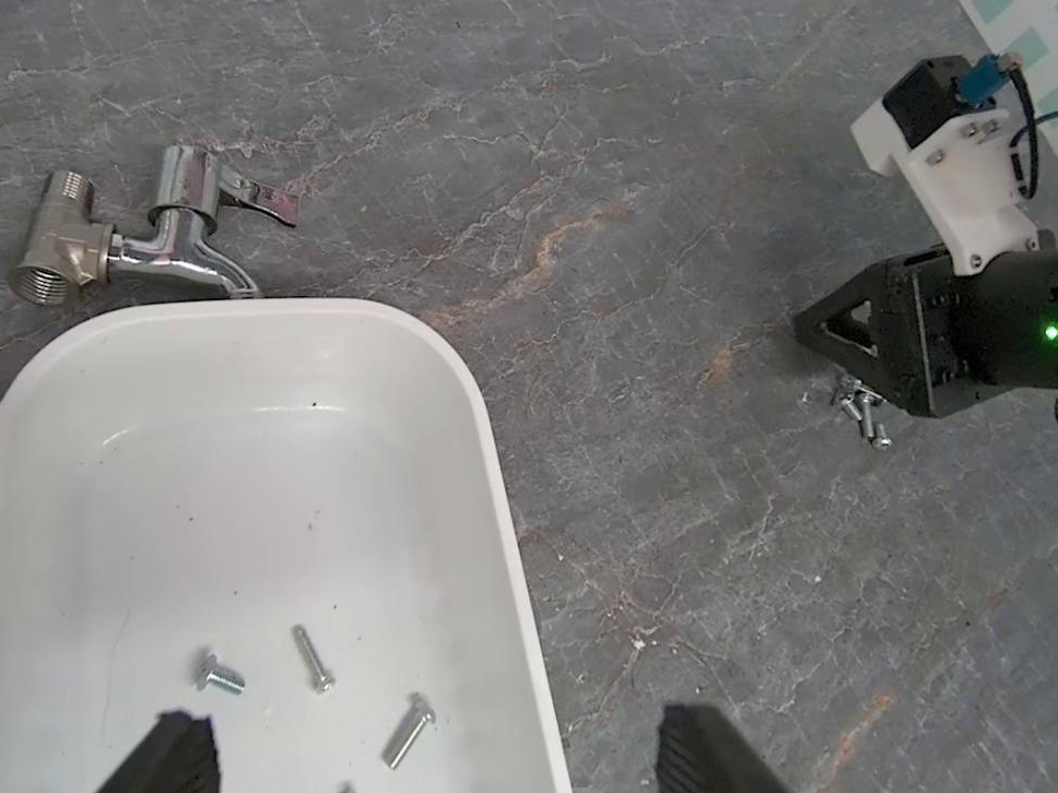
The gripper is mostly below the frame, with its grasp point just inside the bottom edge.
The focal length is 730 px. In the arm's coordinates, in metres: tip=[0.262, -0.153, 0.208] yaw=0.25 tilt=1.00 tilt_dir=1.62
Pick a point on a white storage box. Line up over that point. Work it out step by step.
White storage box: pixel (231, 445)
Where the gripper would land: (267, 766)
Error right in the image: about -0.026 m
Error up in the image: about 0.109 m
Image right, in the arm's axes = (cos(yaw), sin(yaw)) = (cos(0.25), sin(0.25)) = (0.969, 0.247)
Image up, in the arm's axes = (-sin(yaw), cos(yaw)) = (-0.247, 0.969)
Move = error right * image right + error up * image up = -0.026 * (0.969, 0.247) + 0.109 * (-0.247, 0.969) = (-0.052, 0.099) m
Target = tip + move = (0.262, -0.153) + (-0.052, 0.099) = (0.210, -0.054) m
Distance to move = sqrt((-0.052)^2 + 0.099^2) = 0.112 m
Lined up before moving (within 0.02 m)? 0.112 >= 0.02, so no
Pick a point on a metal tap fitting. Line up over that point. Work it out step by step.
Metal tap fitting: pixel (165, 239)
Where the gripper would land: (267, 766)
Error right in the image: about -0.062 m
Error up in the image: about 0.184 m
Image right, in the arm's axes = (cos(yaw), sin(yaw)) = (cos(0.25), sin(0.25)) = (0.969, 0.247)
Image up, in the arm's axes = (-sin(yaw), cos(yaw)) = (-0.247, 0.969)
Move = error right * image right + error up * image up = -0.062 * (0.969, 0.247) + 0.184 * (-0.247, 0.969) = (-0.106, 0.163) m
Target = tip + move = (0.262, -0.153) + (-0.106, 0.163) = (0.156, 0.010) m
Distance to move = sqrt((-0.106)^2 + 0.163^2) = 0.194 m
Lined up before moving (within 0.02 m)? 0.194 >= 0.02, so no
